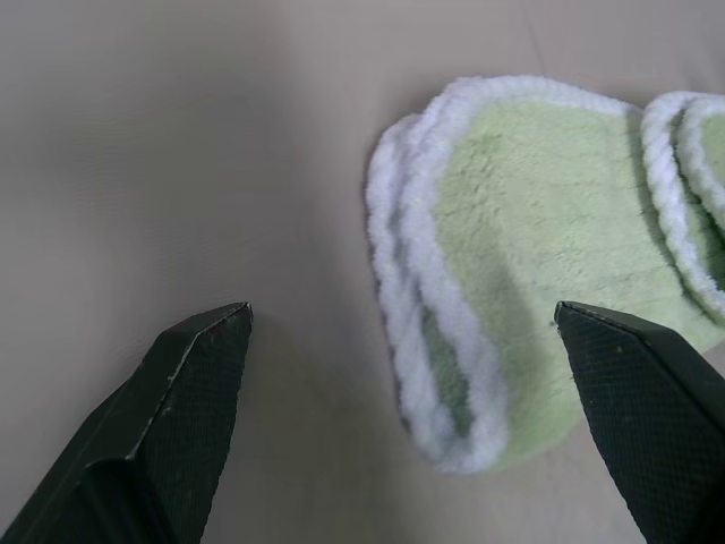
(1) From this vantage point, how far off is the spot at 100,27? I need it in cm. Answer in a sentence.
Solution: The z-distance from the camera to the spot at 100,27 is 9.4 cm.
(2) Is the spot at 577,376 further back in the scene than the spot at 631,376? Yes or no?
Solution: yes
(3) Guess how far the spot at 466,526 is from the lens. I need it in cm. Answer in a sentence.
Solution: The camera's distance to the spot at 466,526 comes out to 11.2 cm.
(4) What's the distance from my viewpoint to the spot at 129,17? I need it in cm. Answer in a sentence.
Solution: The range from the camera to the spot at 129,17 is 9.8 cm.
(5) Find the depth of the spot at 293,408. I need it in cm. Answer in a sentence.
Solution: By my estimate, the spot at 293,408 is 9.9 cm from the camera.
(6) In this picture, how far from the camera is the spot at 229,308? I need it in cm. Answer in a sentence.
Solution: From the viewpoint of this photo, the spot at 229,308 is 9.2 cm away.
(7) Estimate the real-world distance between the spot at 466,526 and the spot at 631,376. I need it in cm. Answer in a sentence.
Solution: The real-world distance between the spot at 466,526 and the spot at 631,376 is approximately 6.3 cm.
